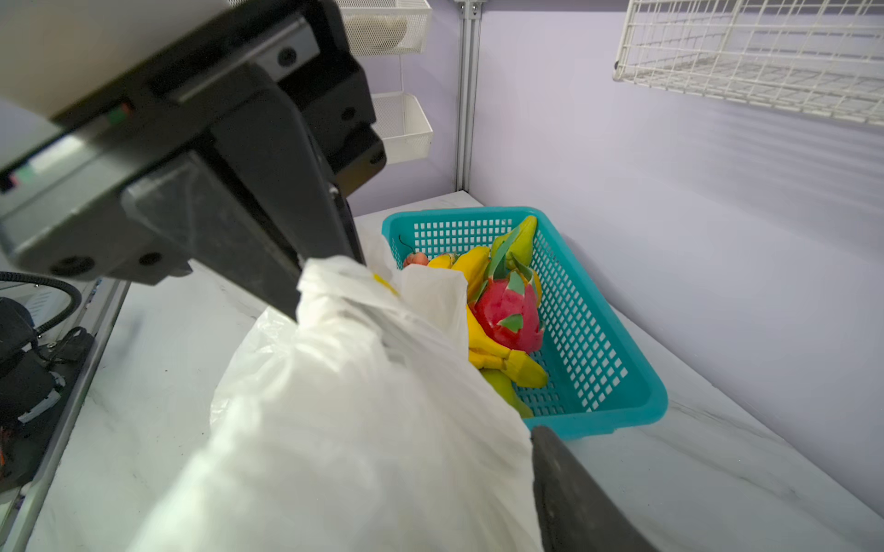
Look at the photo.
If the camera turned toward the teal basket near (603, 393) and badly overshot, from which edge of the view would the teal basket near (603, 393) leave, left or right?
Left
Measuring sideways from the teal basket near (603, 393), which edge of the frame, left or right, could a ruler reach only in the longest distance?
Left
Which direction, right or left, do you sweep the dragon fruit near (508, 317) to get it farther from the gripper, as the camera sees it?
Right
